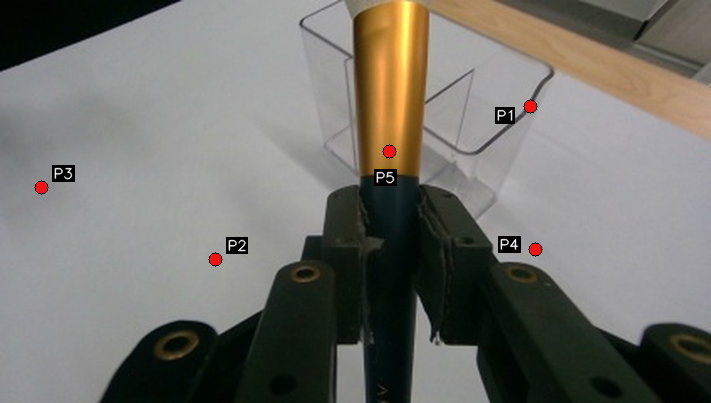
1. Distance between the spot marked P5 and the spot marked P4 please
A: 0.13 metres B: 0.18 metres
B
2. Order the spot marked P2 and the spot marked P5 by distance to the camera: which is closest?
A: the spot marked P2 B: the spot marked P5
B
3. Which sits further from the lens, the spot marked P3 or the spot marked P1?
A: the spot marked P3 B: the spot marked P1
A
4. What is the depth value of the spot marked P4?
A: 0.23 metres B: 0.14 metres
A
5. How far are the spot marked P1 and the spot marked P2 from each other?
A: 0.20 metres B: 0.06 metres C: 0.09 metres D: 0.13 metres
A
